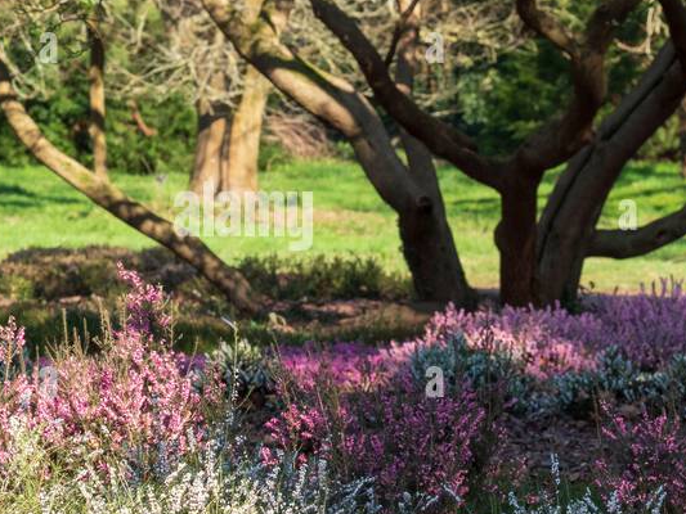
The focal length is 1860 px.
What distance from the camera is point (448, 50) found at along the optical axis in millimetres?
25503

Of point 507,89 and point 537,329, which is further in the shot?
point 507,89

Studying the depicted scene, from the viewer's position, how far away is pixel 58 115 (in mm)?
32960

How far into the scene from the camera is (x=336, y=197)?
2817 centimetres

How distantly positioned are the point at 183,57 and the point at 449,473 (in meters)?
17.8

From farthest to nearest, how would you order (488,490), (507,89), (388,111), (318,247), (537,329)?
(507,89), (318,247), (388,111), (537,329), (488,490)

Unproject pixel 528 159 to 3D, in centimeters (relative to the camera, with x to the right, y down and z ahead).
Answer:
(115, -60, 1163)

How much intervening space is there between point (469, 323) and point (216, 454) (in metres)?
3.36

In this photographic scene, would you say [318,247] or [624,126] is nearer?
[624,126]

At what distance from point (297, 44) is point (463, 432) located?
1840 cm

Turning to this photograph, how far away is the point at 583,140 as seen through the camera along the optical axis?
11541 mm

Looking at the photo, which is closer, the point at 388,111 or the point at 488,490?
the point at 488,490

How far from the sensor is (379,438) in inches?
257

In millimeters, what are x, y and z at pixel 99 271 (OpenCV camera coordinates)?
(-1978, 120, 15071)

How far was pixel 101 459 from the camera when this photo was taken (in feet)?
21.8

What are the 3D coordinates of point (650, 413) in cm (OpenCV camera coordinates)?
(138, 71, 847)

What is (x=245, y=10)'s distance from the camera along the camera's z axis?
41.9 ft

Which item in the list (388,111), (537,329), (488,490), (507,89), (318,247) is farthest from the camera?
(507,89)

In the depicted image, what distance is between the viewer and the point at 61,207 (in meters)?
26.9

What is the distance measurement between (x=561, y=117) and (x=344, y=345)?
113 inches

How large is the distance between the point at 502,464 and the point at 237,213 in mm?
17603

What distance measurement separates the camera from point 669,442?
21.4 ft

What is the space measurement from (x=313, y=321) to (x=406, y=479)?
6.42 metres
